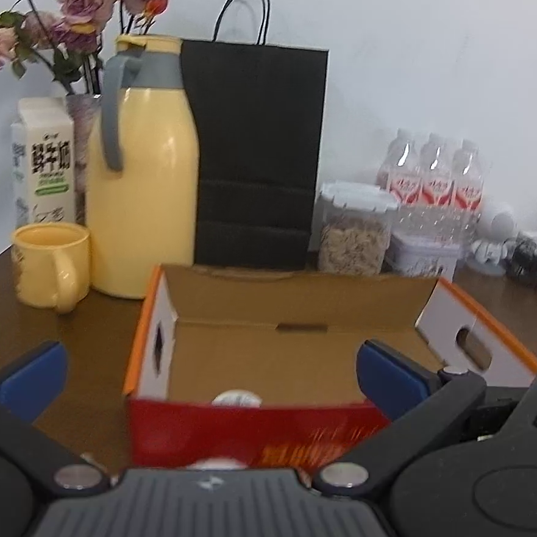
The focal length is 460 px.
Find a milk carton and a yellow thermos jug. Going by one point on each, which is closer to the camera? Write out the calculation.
Milk carton: at (42, 166), depth ≈ 58.6 cm
Yellow thermos jug: at (143, 184), depth ≈ 50.8 cm
Comparison: 50.8 < 58.6
Answer: yellow thermos jug
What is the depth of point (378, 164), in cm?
73.7
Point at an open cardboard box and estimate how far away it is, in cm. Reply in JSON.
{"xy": [295, 312], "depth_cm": 49.3}
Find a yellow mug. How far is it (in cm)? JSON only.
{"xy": [52, 264], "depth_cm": 47.8}
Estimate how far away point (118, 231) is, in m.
0.523
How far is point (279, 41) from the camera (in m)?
0.688
